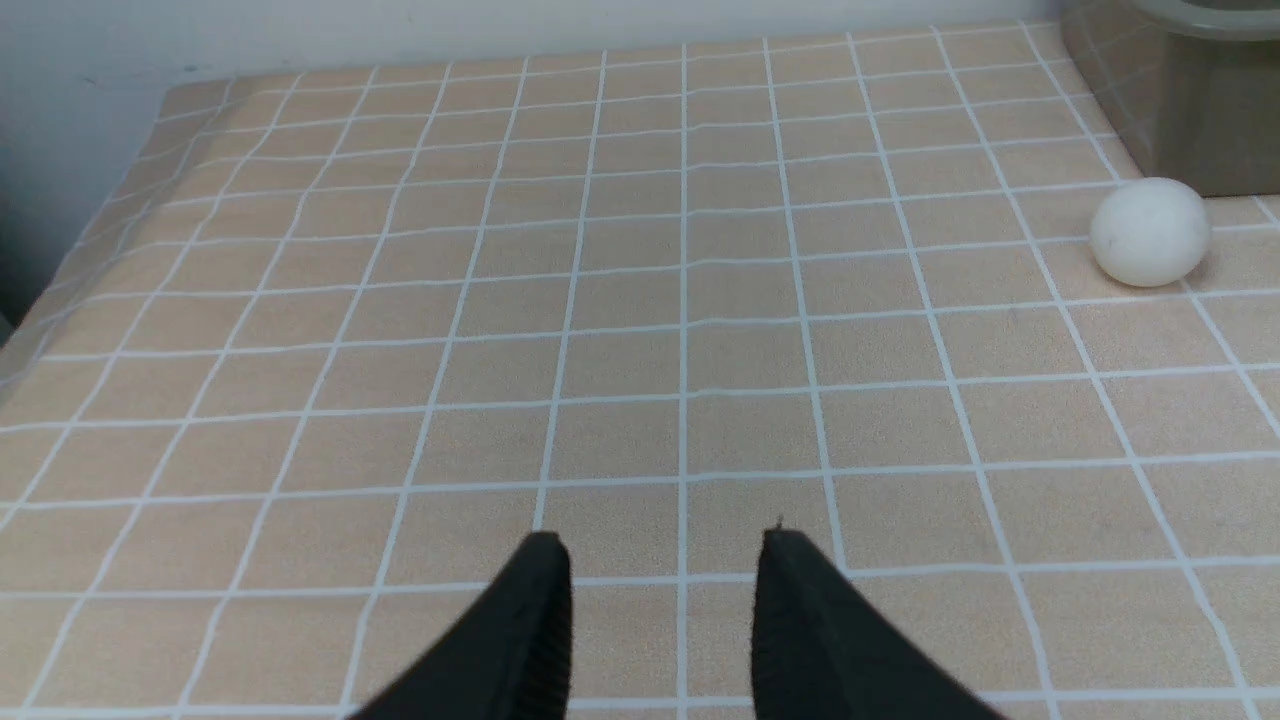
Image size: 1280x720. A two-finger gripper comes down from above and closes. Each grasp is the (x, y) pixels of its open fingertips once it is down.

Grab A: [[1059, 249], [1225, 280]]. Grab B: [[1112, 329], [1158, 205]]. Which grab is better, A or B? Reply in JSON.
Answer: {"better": "A", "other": "blocked"}

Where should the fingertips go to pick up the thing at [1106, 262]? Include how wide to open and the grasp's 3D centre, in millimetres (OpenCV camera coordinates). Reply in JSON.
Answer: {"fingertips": [[1051, 237], [1237, 287]], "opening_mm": 66, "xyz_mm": [188, -42, 345]}

